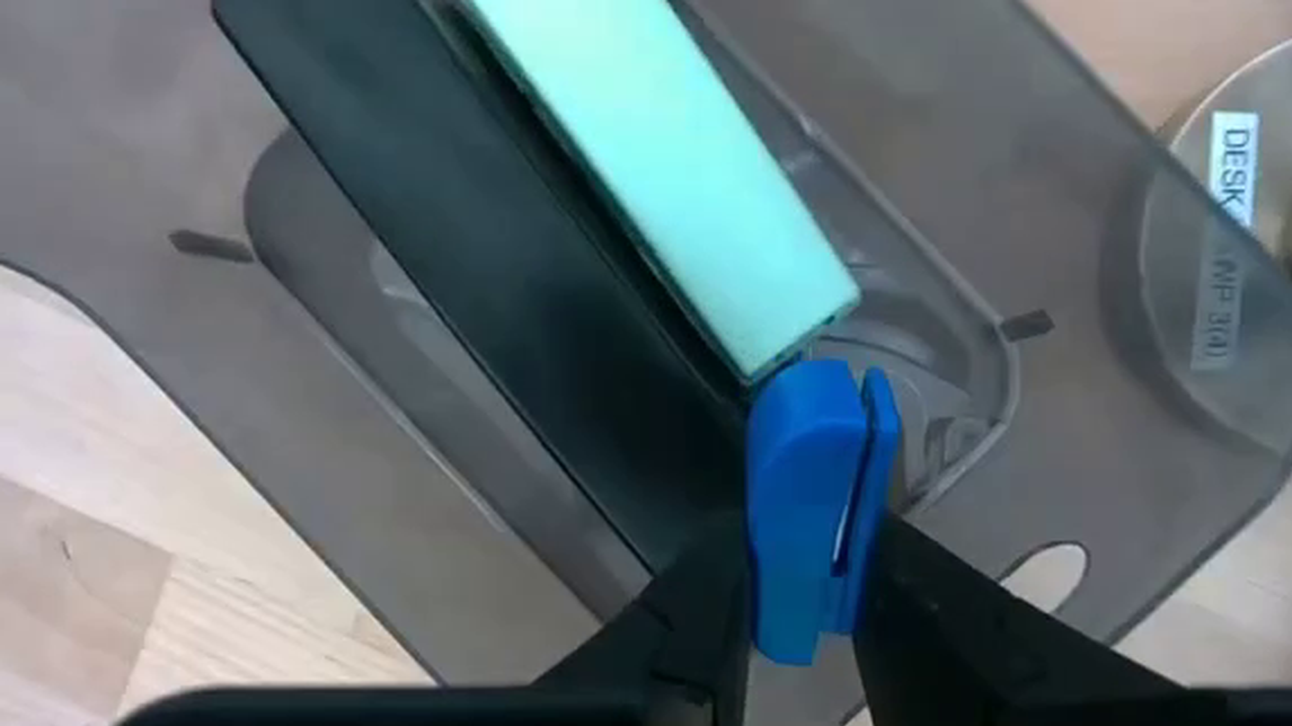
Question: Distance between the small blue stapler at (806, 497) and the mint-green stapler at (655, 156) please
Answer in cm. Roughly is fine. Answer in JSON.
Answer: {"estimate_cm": 6}

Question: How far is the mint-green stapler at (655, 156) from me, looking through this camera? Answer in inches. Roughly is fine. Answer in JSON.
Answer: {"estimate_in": 5}

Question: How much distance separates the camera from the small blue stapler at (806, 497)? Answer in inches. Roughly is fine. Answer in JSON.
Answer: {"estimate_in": 3}

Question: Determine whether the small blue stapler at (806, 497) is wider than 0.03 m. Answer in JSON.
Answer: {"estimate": false}

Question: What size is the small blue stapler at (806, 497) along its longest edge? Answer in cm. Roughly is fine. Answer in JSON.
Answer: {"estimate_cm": 4}

